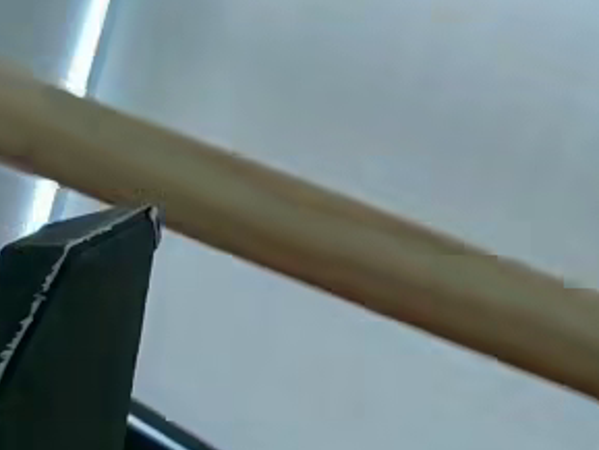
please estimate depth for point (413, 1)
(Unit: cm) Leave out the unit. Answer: 77.2
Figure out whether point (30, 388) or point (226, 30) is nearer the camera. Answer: point (30, 388)
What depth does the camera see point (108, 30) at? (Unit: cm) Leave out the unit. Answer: 93.2
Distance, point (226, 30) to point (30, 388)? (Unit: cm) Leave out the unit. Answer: 82.8
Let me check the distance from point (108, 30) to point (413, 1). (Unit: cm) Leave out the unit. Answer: 36.1
